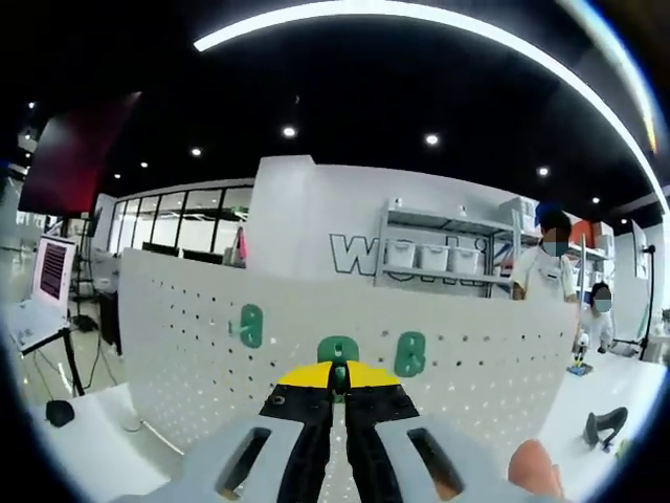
Operator: Ranking the spot at pixel column 197, row 267 and the spot at pixel column 410, row 241 by distance from the camera, which comes out farther?
Robot: the spot at pixel column 410, row 241
Operator: What's the z-distance of the spot at pixel column 274, row 228 from the camera, in meters?
Robot: around 2.58 meters
Operator: How much more remote from the camera is the spot at pixel column 154, row 203 than the spot at pixel column 380, row 340, in meters?
Robot: around 3.53 meters
Operator: Let me know the depth of the spot at pixel column 446, row 230. (Unit: meters)
Robot: around 2.41 meters
Operator: For this image, determine the depth of the spot at pixel column 338, row 168. (Unit: meters)
Robot: around 2.74 meters
